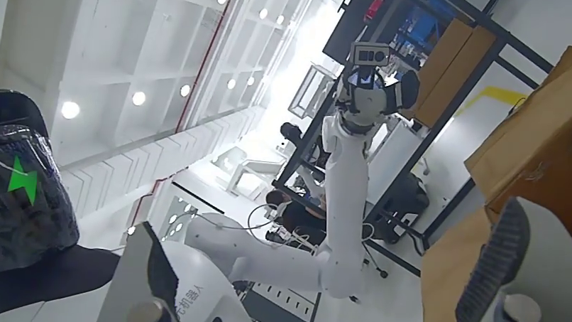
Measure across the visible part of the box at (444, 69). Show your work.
Physical size ≈ 12.9 cm
Opposite edges: (428, 58), (464, 83)
Size in pixels = √((464 − 428)² + (83 − 58)²) = 44 px
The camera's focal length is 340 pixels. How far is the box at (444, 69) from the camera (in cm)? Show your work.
Depth = focal length × physical size / size in pixels = 340 × 12.9 / 44 = 99.7 cm
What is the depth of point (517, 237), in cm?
8.2
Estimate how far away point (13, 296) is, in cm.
38.0
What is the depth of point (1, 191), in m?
0.360
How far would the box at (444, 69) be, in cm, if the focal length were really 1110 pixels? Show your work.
Depth = focal length × physical size / size in pixels = 1110 × 12.9 / 44 = 325.4 cm
